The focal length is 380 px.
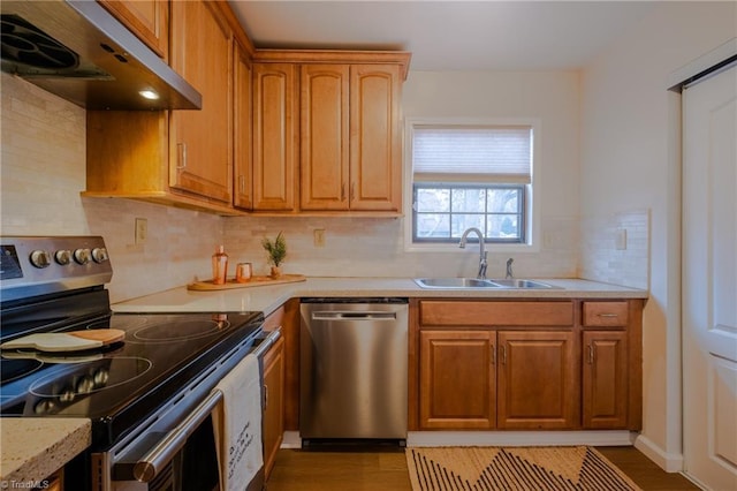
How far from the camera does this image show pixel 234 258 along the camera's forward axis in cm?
267

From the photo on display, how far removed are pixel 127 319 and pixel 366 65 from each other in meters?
1.93

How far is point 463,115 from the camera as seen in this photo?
8.93 feet

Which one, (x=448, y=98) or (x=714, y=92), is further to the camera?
(x=448, y=98)

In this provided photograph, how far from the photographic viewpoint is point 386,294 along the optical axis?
204 cm

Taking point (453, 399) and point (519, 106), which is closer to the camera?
point (453, 399)

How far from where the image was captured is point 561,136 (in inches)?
107

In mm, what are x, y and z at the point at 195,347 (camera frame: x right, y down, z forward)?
(-451, 265, 979)

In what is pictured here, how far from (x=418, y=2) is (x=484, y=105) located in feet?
3.26

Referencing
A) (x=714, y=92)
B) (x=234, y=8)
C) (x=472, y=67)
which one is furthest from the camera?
(x=472, y=67)

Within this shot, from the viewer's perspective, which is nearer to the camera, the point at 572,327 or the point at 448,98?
the point at 572,327

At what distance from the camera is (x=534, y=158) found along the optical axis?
273 cm

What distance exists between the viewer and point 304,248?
8.81 ft

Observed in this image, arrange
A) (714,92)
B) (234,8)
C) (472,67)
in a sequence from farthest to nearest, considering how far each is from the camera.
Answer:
(472,67) → (234,8) → (714,92)

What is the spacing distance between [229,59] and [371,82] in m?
0.84

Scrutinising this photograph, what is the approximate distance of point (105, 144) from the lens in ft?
4.59

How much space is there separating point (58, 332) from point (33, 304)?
104mm

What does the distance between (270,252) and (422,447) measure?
1.50 m

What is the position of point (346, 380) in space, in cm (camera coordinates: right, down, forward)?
(-12, 73, 203)

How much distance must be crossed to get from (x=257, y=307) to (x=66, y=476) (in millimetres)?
967

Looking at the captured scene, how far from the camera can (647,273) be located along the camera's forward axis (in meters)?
2.03

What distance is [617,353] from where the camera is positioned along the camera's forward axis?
207 cm

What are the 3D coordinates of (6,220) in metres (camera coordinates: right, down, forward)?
(-1.06, -0.07, 1.10)
